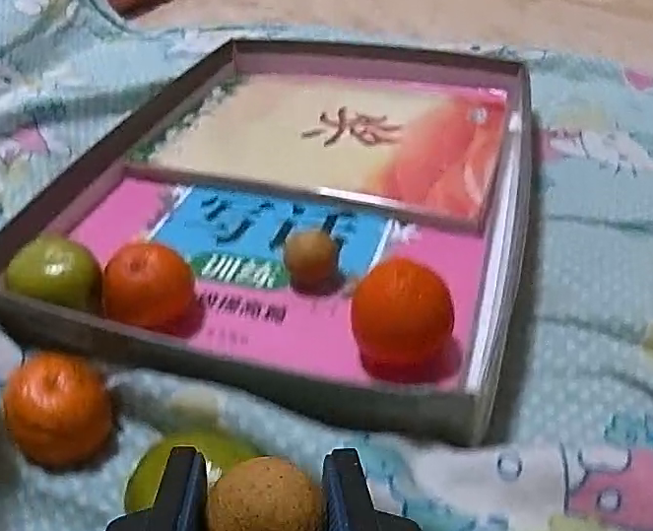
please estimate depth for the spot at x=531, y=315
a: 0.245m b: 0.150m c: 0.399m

a

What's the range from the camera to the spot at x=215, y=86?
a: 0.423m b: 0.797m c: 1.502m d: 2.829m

a

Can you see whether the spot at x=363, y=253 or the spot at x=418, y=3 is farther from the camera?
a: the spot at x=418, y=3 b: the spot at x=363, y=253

a

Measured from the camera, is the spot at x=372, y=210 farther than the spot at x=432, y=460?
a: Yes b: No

a

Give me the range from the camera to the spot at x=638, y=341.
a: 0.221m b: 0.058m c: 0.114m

a

